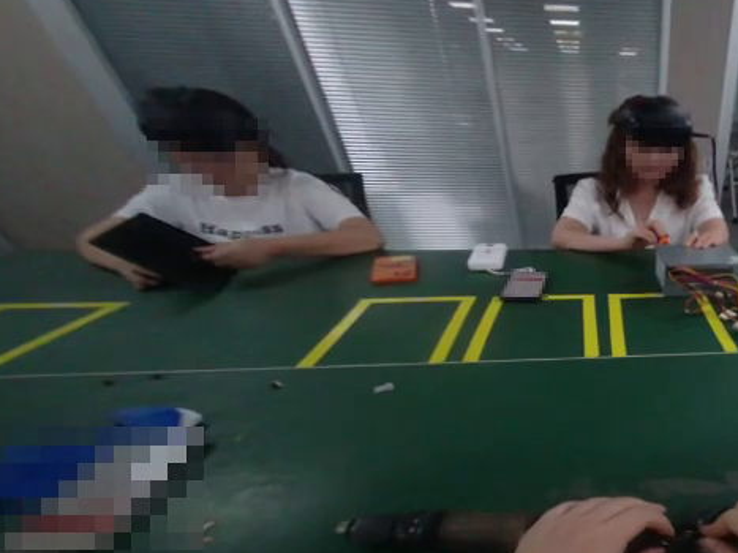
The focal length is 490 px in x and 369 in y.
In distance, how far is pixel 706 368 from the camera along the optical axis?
0.554 meters

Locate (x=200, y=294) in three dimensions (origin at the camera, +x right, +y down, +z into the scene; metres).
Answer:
(-0.292, 0.059, 1.292)

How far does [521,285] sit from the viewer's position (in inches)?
38.39

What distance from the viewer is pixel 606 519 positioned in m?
0.297

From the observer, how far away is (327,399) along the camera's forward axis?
696 millimetres

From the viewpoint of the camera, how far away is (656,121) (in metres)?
1.068

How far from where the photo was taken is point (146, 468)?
2.006 ft

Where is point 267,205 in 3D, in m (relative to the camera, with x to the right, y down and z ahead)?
(-0.209, -0.220, 1.590)

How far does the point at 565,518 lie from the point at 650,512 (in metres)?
0.067

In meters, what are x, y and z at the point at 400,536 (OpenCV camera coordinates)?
(0.008, 0.268, 0.396)

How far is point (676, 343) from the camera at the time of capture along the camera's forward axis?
0.635 metres

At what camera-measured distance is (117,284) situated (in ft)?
4.385

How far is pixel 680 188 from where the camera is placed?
1163mm

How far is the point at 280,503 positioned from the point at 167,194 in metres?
1.275
